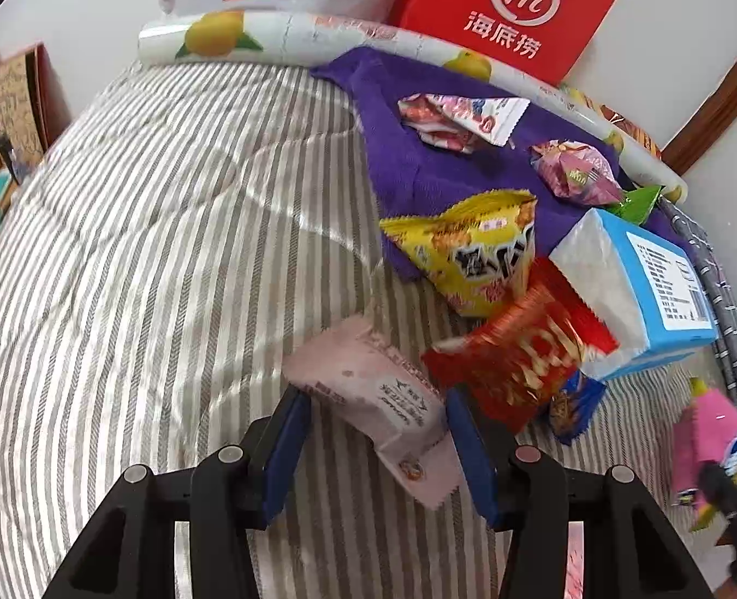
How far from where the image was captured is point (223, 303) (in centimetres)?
13.5

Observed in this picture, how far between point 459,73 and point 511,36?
0.109 meters

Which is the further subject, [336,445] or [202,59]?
[202,59]

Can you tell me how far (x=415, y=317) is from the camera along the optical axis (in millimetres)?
157

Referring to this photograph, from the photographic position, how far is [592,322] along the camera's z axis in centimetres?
12.0

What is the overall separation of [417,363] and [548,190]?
0.209 m

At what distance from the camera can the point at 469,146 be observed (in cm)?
21.9

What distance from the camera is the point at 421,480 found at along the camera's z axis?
0.107 m

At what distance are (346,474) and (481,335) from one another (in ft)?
0.246

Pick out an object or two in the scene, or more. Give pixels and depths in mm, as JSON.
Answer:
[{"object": "pale pink snack packet", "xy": [379, 395], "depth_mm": 113}, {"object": "small blue packet", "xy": [576, 406], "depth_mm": 137}, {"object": "striped bed cover", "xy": [139, 253], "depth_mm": 135}, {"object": "red snack bag", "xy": [521, 357], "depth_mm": 120}, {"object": "purple towel", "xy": [417, 155], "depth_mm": 158}, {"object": "yellow snack bag", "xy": [472, 253], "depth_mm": 134}]

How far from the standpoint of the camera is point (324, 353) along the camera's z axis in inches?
4.92

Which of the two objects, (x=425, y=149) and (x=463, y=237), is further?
(x=425, y=149)

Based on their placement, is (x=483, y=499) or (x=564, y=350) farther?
(x=564, y=350)

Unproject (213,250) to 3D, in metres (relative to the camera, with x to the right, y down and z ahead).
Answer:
(-0.074, -0.023, 0.147)

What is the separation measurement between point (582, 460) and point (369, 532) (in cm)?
11.8

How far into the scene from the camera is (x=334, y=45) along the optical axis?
23.8cm

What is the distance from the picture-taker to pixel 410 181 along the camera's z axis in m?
0.143

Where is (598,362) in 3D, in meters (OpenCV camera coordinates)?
(0.126, 0.034, 0.151)
